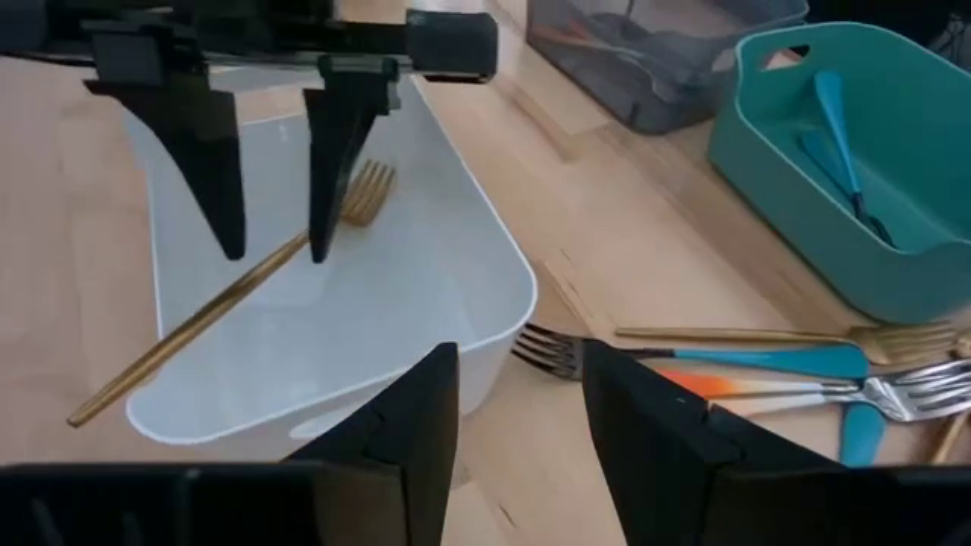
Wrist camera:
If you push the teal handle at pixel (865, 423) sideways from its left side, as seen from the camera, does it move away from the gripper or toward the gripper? Away from the gripper
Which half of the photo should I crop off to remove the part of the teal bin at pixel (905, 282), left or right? Right
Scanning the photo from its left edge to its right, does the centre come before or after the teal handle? Before
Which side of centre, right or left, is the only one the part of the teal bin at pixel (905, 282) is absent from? Left
